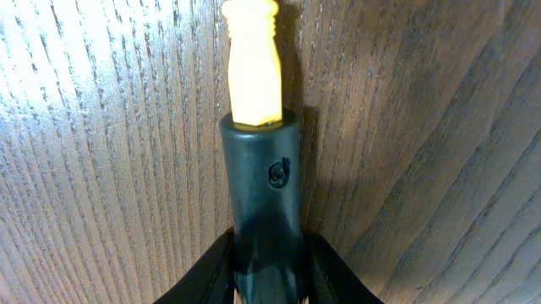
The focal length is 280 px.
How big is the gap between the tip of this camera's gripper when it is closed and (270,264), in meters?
0.021

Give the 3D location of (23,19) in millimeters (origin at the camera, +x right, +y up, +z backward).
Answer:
(-57, 30, -62)

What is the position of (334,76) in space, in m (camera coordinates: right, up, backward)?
(0.015, 0.019, -0.067)

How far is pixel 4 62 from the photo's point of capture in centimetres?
6.7

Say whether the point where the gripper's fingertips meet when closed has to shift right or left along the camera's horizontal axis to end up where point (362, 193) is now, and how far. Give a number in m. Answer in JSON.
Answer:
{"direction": "right", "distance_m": 0.029}

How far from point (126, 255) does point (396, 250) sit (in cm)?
9.9

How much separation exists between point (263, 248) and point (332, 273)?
0.019 meters

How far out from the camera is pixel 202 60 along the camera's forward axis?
0.217 ft

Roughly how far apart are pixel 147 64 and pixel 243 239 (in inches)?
2.01

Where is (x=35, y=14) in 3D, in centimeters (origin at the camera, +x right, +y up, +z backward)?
(-5.4, 3.1, -6.2)

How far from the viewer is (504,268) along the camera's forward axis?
10.1 centimetres

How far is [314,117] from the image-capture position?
0.239ft

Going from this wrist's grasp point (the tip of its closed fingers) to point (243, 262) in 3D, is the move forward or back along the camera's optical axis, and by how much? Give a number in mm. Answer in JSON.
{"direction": "back", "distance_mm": 18}

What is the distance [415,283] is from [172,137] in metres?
0.104

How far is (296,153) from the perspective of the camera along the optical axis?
6.7 cm

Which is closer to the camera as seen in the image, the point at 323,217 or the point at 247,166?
the point at 247,166

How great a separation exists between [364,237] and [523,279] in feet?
0.220

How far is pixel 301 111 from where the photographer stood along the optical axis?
0.072 metres

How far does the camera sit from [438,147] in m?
0.076

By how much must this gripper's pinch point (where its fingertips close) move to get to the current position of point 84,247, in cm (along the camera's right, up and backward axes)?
(-6.9, -0.2, -0.5)

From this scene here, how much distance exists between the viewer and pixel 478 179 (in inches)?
3.20

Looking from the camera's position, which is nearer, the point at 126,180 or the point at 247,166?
the point at 247,166

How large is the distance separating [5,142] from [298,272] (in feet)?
0.304

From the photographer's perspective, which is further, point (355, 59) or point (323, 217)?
point (323, 217)

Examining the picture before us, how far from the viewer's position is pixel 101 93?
71 millimetres
